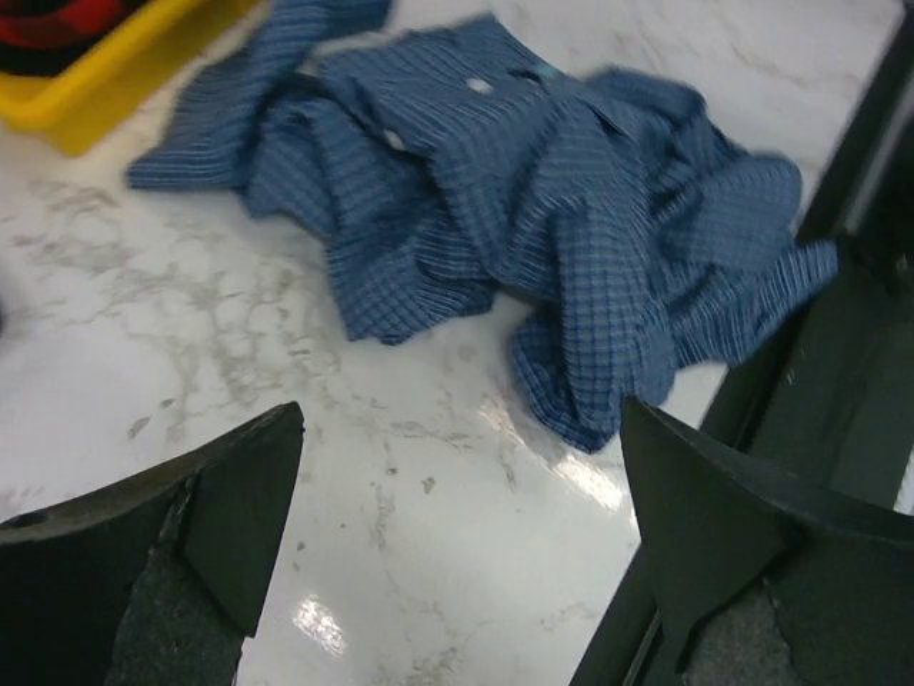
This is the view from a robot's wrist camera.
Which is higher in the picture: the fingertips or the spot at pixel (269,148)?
The spot at pixel (269,148).
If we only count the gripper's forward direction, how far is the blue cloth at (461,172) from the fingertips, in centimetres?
19.6 cm.
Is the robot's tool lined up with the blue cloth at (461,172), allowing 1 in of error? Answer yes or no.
No.
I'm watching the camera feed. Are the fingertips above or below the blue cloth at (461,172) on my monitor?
Below.
